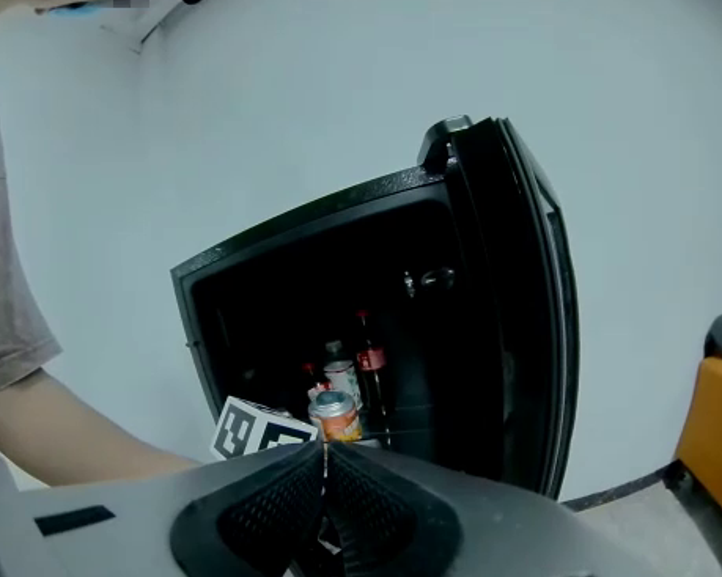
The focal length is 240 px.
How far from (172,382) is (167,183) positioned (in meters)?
0.796

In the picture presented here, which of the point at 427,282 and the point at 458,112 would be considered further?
the point at 458,112

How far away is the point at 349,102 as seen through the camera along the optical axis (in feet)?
1.951

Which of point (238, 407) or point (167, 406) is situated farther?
point (167, 406)

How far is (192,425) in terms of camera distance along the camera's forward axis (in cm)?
68.4

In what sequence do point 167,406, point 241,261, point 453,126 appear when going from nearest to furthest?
point 453,126
point 241,261
point 167,406

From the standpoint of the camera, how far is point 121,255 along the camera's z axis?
646 millimetres

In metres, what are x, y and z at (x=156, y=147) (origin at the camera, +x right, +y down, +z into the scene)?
(-0.852, -0.653, 0.744)

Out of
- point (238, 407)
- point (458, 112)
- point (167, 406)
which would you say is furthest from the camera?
point (167, 406)

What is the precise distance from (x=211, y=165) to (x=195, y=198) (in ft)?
0.423

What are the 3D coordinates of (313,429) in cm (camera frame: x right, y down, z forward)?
(-4.5, 14.2, 20.9)

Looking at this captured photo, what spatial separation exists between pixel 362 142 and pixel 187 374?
3.172 feet

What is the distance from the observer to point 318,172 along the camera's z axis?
62.3cm

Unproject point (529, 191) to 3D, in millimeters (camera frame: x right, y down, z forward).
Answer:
(110, -65, 138)

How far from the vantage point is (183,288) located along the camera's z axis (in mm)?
265

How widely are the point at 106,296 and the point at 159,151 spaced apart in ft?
2.115

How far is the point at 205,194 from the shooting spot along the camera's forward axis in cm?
69.7

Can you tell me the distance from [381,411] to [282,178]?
0.679 metres

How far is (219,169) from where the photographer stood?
2.238 ft

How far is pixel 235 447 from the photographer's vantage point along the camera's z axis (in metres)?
0.173

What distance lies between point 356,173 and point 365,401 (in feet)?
1.870

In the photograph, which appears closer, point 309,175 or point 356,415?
point 356,415

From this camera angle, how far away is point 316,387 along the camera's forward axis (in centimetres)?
45.8
